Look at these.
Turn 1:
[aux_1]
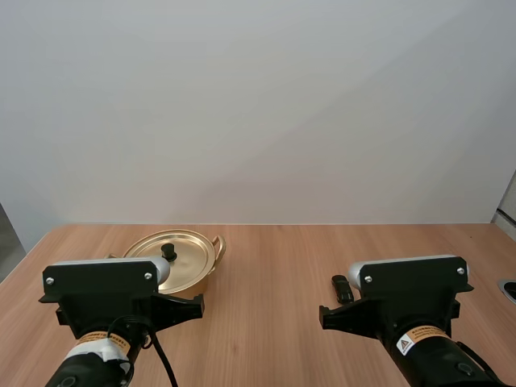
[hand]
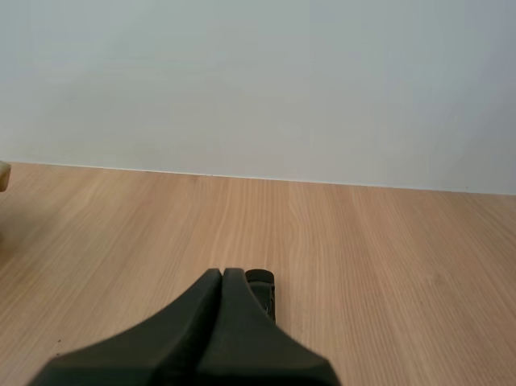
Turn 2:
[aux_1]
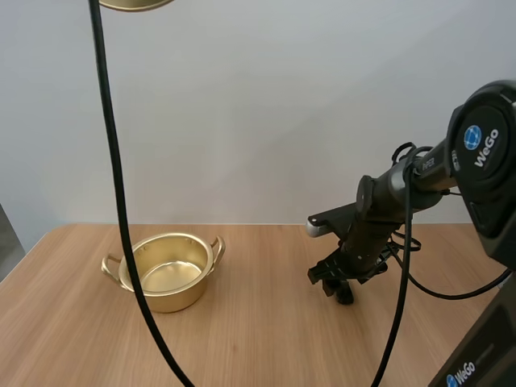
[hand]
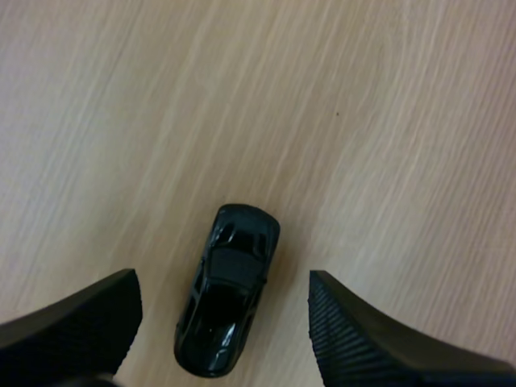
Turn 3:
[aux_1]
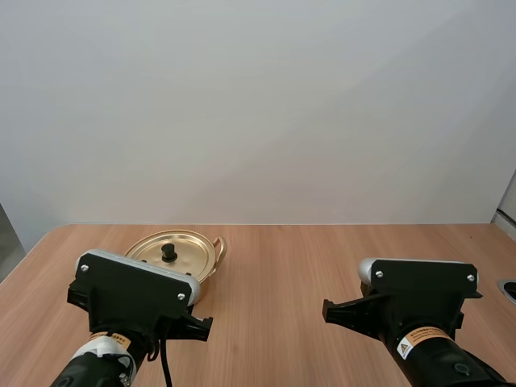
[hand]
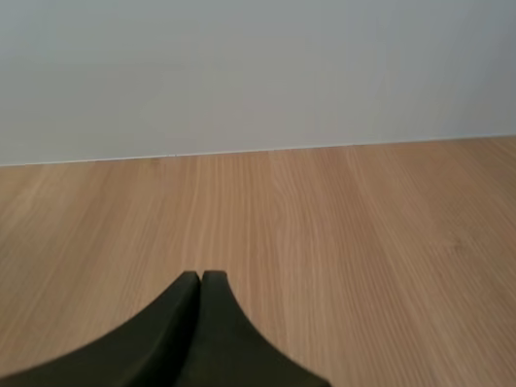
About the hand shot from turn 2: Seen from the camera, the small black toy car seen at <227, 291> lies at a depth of 4.6 inches.
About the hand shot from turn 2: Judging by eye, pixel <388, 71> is 5.7 inches from the camera.
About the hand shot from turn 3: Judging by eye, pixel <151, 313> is 3.3 inches from the camera.
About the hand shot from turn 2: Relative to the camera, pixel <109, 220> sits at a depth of 5.4 inches.
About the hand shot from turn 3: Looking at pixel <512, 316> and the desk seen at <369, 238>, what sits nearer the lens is pixel <512, 316>.
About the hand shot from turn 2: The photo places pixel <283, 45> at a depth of 5.6 inches.
